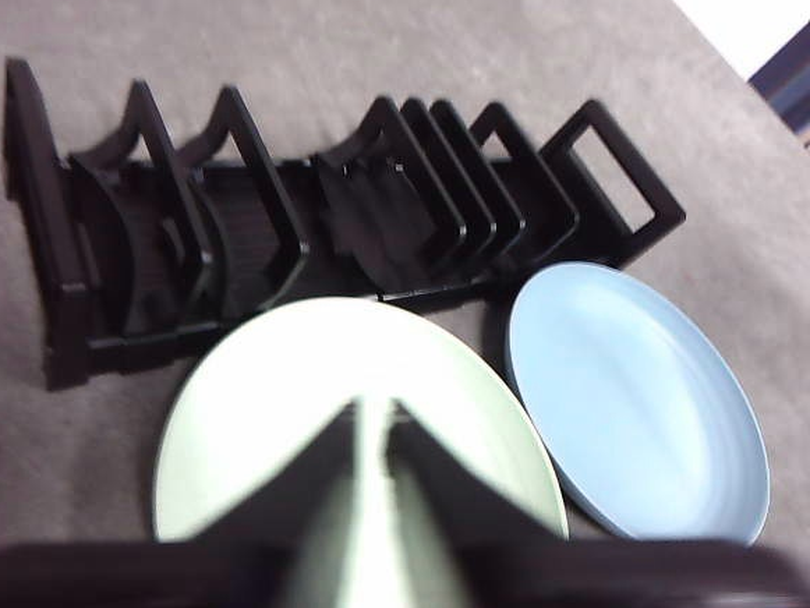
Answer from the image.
**how much to nudge the hand left or right for the green plate at (x=282, y=402)**
Left: 48 mm

**For alignment with the rack at (x=399, y=222), is a rightward move of the end effector required? Return a boolean.**
True

**how far in front of the tool tip is the green plate at (x=282, y=402), along the approach**
174 mm

**How far must the end effector move forward until its tips are level with the rack at (x=399, y=222)?**
267 mm

